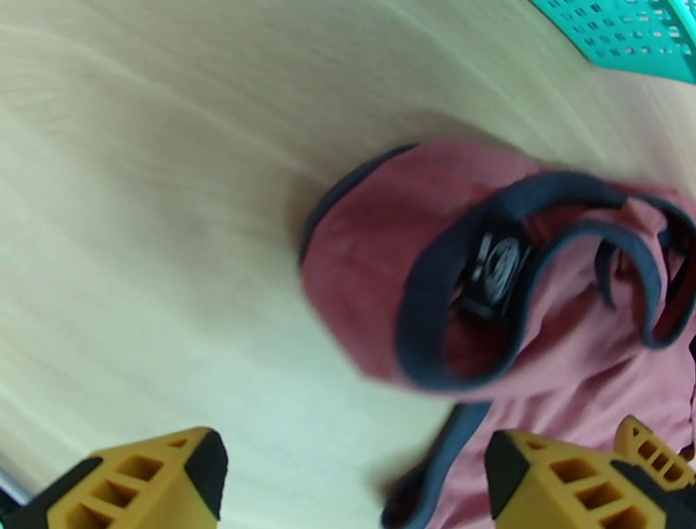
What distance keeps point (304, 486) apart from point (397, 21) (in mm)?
237

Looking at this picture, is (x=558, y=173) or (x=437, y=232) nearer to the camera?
(x=437, y=232)

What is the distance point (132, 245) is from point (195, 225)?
1.17 inches

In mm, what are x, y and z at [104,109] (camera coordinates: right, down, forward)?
(-107, -71, 116)

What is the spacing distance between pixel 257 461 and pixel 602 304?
0.687 feet

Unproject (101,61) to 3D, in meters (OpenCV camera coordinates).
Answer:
(-0.113, -0.095, 0.110)

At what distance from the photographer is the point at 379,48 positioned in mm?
138

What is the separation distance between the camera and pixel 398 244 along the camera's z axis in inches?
5.16

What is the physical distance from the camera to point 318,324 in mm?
155

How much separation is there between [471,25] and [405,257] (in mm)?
128

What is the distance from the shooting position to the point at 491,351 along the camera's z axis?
0.145 metres

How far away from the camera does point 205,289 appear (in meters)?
0.142

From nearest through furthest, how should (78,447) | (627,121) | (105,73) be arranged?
(105,73)
(78,447)
(627,121)

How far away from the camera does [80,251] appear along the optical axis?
4.92 inches

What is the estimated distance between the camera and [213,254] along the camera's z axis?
0.459 feet

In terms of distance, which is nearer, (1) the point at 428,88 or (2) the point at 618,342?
(1) the point at 428,88

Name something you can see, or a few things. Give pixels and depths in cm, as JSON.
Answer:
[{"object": "small label", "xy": [496, 266], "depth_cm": 14.1}]

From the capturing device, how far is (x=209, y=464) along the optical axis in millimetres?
80
